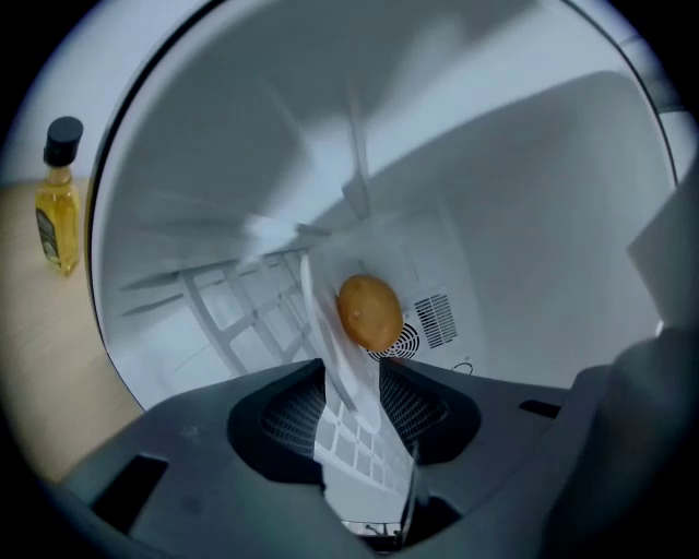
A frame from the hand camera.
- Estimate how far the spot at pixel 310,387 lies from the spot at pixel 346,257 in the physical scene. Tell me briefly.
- It's about 0.157 metres.
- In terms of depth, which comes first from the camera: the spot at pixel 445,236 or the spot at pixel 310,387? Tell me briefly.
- The spot at pixel 310,387 is in front.
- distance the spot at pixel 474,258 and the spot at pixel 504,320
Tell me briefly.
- Roughly 0.109 metres in a straight line.
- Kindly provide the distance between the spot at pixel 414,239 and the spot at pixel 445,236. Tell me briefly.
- I get 0.041 metres.
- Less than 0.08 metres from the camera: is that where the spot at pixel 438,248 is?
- no
